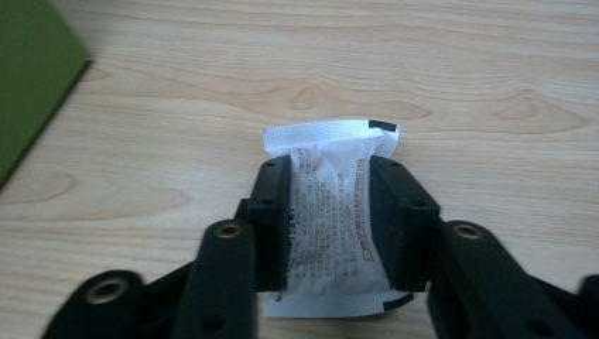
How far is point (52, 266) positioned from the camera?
0.110 meters

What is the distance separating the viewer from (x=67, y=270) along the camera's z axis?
10.9 cm

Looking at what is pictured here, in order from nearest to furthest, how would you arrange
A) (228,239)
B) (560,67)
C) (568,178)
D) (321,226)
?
(228,239) → (321,226) → (568,178) → (560,67)

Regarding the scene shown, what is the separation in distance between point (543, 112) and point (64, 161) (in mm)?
215

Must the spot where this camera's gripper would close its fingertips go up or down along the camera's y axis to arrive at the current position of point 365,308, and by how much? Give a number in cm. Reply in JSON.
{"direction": "down", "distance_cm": 3.0}

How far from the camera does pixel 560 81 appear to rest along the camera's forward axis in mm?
148

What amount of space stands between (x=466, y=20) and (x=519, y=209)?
0.388 ft

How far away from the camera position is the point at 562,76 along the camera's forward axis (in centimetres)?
14.9

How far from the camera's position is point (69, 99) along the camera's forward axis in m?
0.153

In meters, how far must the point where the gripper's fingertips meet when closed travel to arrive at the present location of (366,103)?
0.055

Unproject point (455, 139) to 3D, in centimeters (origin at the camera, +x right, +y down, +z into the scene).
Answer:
(6.8, -1.3, 13.3)

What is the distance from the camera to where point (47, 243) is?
0.115 m

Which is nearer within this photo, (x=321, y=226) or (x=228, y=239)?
(x=228, y=239)

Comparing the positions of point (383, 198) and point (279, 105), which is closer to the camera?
point (383, 198)

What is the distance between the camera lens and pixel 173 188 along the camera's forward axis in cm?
12.5

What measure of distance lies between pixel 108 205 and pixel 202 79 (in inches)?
2.95

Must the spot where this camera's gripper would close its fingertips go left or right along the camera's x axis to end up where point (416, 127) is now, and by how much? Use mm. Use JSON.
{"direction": "right", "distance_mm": 43}

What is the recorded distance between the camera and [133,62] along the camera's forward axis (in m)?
0.166

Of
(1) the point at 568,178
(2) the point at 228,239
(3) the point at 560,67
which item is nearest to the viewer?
(2) the point at 228,239

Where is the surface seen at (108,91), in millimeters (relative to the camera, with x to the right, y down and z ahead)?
(-97, -40, 155)

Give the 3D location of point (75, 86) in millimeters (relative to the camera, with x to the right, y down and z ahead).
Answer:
(-116, -43, 158)

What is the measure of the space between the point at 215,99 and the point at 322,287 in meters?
0.106

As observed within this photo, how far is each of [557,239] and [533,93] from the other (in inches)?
2.87

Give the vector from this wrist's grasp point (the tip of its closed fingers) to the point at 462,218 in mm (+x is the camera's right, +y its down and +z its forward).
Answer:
(52, 12, 2)

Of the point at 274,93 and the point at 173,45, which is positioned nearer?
the point at 274,93

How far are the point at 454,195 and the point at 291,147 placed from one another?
67mm

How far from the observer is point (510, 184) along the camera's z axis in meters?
0.121
